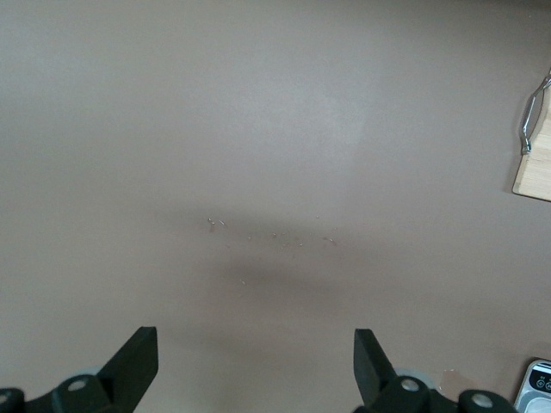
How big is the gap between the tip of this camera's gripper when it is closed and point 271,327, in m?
0.435

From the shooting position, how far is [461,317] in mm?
554

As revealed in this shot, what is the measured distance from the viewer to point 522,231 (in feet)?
1.730

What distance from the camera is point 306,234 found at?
54.9cm

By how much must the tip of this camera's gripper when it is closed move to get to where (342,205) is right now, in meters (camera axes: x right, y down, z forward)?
(0.114, -0.071, 0.375)

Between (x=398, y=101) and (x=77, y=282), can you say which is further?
(x=77, y=282)

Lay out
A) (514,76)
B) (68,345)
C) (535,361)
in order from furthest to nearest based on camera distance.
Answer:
(68,345)
(535,361)
(514,76)

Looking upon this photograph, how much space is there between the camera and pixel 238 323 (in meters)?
0.579

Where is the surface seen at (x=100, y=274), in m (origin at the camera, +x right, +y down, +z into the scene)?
(-0.312, 0.112, 0.582)

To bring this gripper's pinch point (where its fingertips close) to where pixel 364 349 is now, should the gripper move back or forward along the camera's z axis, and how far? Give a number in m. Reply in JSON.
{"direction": "back", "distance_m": 0.035}

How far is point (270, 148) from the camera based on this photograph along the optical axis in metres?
0.533

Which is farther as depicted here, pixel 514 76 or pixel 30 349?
pixel 30 349

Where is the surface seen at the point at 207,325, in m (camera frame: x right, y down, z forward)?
(-0.123, 0.202, 0.583)

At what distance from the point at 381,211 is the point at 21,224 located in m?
0.618

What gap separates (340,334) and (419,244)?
20.2 centimetres

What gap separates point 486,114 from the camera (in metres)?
0.506

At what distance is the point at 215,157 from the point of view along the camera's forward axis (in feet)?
1.772

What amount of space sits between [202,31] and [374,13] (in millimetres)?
261

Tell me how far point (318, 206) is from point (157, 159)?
274 mm

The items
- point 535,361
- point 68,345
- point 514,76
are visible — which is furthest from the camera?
point 68,345

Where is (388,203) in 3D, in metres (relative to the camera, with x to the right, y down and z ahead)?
(0.177, -0.011, 0.534)

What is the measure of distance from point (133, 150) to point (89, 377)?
0.496m

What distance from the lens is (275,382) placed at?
591mm

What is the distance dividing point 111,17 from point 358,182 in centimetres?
46.8

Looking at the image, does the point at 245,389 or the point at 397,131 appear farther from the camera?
the point at 245,389

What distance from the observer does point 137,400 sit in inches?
5.01

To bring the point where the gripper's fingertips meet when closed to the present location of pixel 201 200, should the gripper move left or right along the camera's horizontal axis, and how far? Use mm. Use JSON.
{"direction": "left", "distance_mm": 116}
